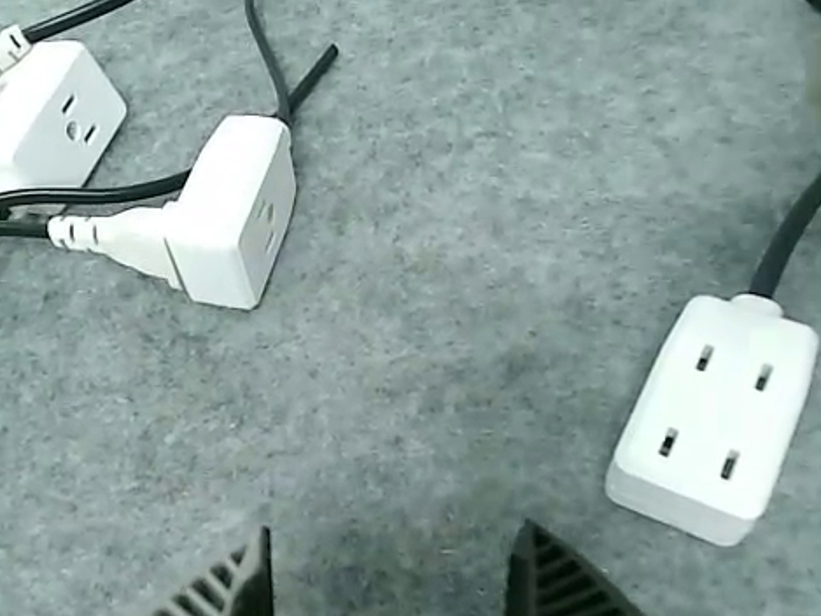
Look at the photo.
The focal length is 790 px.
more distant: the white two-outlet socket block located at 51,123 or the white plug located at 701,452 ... white two-outlet socket block
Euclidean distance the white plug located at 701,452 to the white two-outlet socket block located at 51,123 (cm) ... 21
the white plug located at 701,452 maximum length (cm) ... 6
